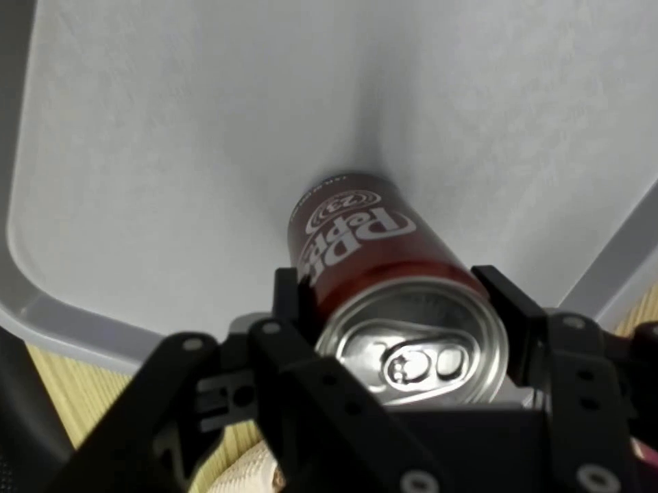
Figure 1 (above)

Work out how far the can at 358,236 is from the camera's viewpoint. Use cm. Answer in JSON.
{"estimate_cm": 15.7}
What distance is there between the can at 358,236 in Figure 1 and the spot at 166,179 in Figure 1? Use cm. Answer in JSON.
{"estimate_cm": 10.8}
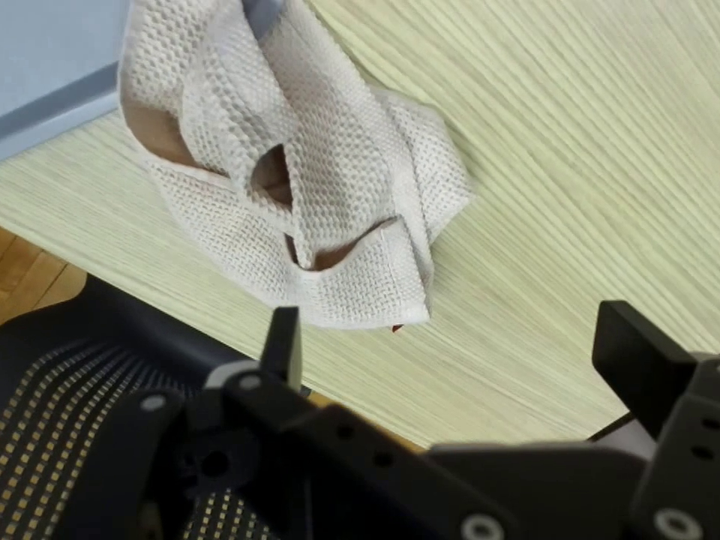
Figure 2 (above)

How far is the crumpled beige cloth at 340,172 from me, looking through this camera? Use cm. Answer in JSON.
{"estimate_cm": 32.2}
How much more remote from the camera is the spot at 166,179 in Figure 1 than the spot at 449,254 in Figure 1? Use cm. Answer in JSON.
{"estimate_cm": 7.3}
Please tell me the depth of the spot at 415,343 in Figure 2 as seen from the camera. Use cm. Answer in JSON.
{"estimate_cm": 45.4}
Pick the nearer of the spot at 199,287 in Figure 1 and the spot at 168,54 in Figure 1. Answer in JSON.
{"estimate": "spot at 168,54 in Figure 1"}
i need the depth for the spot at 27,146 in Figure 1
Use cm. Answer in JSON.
{"estimate_cm": 21.3}
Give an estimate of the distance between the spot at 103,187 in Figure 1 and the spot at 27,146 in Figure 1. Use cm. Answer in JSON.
{"estimate_cm": 3.7}
